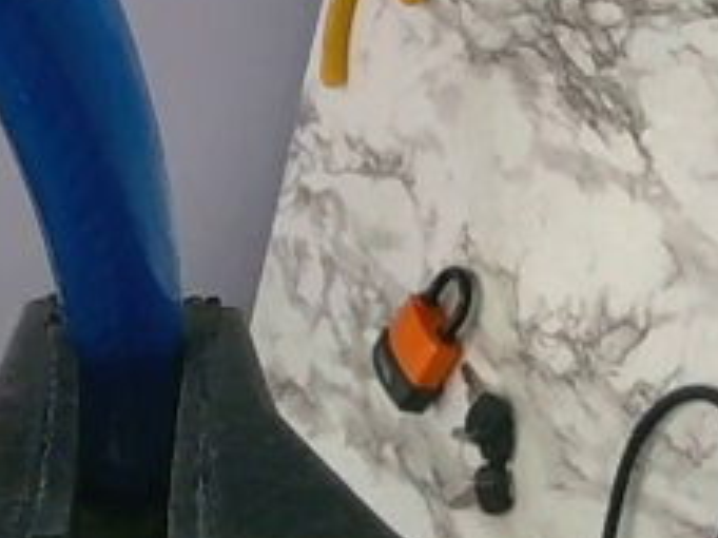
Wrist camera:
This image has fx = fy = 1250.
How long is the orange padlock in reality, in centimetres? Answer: About 7.4 cm.
